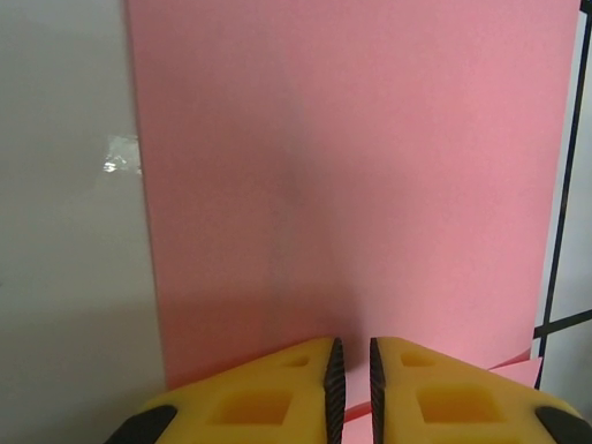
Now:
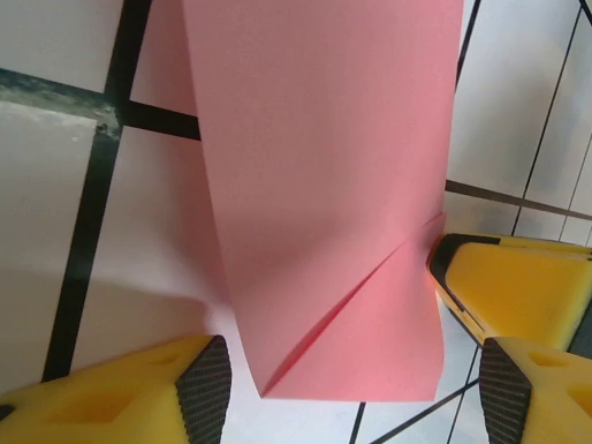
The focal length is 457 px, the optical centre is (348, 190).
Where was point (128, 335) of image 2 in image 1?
out of view
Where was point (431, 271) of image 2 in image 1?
hidden
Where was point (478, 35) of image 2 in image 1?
[577, 176]
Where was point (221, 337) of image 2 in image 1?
on the gripper
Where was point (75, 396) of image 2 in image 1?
on the gripper
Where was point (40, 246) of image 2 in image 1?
out of view
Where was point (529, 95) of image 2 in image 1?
out of view
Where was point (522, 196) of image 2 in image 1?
out of view
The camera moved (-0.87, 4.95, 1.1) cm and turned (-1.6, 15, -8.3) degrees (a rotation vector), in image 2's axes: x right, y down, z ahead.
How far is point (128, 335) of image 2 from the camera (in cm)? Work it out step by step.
Same point in image 1: out of view, so can't triangulate
Depth by eye ≈ 8.0 cm
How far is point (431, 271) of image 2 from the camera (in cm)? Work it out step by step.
Same point in image 1: hidden, so can't triangulate
Depth by eye ≈ 15.5 cm
